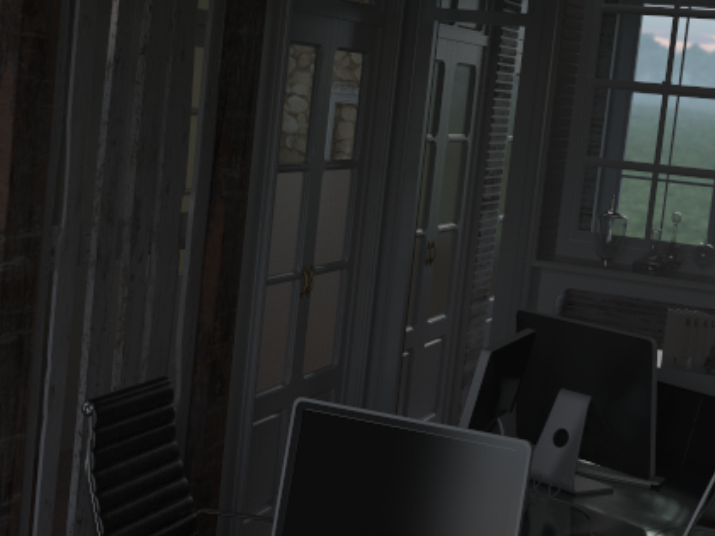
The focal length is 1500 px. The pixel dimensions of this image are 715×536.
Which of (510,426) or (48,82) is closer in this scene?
(48,82)

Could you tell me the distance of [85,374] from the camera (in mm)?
4247

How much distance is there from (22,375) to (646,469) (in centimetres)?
180

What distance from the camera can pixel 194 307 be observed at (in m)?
4.86

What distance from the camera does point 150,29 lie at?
14.2ft

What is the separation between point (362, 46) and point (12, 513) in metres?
2.74

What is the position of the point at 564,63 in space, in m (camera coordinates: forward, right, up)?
(6.17, 0.82, 0.82)

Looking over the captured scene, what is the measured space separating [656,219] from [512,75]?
183 cm

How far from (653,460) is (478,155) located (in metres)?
3.48

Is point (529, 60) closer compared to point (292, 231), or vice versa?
point (292, 231)

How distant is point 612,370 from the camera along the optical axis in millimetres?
4409

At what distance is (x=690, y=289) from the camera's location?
617 cm

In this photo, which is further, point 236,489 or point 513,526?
point 236,489

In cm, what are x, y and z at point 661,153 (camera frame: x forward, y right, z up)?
(633, 123, 47)

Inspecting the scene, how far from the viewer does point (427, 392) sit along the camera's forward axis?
24.7 ft

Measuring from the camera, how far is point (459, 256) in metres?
7.67

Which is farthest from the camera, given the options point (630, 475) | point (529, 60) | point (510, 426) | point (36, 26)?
point (529, 60)

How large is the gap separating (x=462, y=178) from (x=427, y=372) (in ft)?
3.20

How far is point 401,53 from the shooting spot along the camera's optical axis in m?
6.29

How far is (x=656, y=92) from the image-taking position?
630cm

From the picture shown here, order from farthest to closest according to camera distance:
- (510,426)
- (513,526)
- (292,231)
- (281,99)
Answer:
(292,231) → (281,99) → (510,426) → (513,526)

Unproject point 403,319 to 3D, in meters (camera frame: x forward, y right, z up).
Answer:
(6.40, 0.19, -0.22)

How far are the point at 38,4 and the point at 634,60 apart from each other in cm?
330
